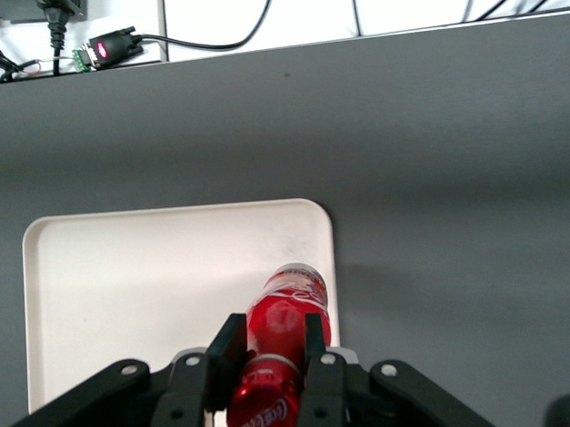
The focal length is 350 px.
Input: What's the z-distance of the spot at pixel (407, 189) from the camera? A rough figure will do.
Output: About 39cm.
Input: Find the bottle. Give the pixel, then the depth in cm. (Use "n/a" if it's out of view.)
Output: (285, 333), 16cm
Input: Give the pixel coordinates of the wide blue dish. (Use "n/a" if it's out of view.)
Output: n/a
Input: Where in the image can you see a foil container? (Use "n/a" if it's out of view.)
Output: n/a
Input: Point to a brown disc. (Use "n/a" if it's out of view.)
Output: n/a
